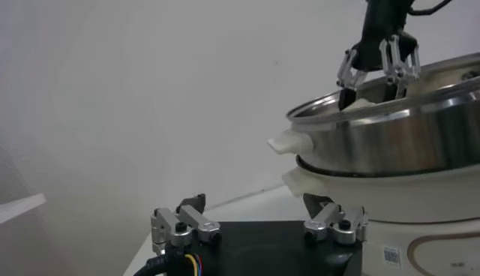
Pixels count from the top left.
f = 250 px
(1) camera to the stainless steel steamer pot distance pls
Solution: 21.5 cm
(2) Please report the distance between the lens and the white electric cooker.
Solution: 23.0 cm
